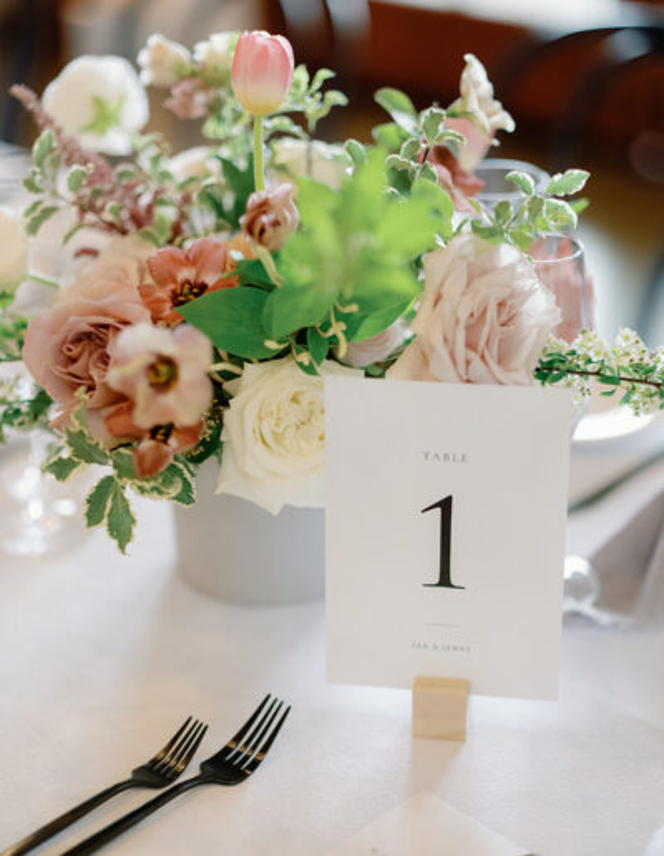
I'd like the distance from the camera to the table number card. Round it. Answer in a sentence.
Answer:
In camera coordinates, the table number card has a depth of 32 inches.
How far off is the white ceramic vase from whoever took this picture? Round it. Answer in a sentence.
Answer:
The image puts the white ceramic vase at a depth of 36 inches.
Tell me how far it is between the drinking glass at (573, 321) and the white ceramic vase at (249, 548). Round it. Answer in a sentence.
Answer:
A straight line from the drinking glass at (573, 321) to the white ceramic vase at (249, 548) would be 9 inches long.
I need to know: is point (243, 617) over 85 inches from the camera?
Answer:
No
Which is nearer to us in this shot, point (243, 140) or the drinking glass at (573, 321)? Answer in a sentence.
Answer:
Of the two, point (243, 140) and the drinking glass at (573, 321), the one nearest the camera is the drinking glass at (573, 321).
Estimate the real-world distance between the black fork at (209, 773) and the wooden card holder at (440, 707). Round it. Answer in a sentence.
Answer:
Measured point to point, the black fork at (209, 773) and the wooden card holder at (440, 707) are 5 inches apart.
